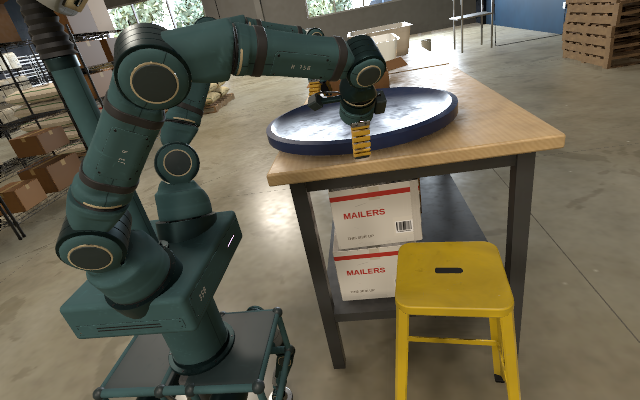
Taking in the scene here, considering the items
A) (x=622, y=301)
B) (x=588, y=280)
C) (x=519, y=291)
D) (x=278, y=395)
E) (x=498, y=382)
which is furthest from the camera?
(x=588, y=280)

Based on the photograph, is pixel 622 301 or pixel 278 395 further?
pixel 622 301

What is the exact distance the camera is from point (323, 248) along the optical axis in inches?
91.69

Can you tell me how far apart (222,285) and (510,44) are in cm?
823.6

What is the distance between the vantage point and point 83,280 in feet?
8.249

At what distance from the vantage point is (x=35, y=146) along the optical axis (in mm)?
3744

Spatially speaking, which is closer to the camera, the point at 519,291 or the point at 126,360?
the point at 126,360

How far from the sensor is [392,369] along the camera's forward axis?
4.856 feet

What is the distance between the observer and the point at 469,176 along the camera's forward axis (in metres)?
2.833

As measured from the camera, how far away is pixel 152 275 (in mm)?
758

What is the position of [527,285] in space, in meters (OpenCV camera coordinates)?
(0.984, 0.406, 1.745)

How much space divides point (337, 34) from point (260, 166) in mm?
11674

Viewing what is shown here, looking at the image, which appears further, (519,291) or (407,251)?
(519,291)

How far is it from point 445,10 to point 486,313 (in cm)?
1484.4

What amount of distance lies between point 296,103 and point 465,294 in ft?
19.452

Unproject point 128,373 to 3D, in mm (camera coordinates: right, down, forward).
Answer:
(-557, 504, 1069)

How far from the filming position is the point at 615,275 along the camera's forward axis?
5.580 ft

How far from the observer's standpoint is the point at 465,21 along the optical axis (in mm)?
13331

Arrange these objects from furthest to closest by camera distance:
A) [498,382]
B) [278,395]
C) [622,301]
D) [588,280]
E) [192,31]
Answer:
[588,280]
[622,301]
[498,382]
[278,395]
[192,31]

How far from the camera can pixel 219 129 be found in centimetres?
575.9

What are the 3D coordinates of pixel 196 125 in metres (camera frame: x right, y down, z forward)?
(-0.341, -0.206, 1.016)

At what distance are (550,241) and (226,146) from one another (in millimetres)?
3875

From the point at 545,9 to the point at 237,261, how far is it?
9.440 meters
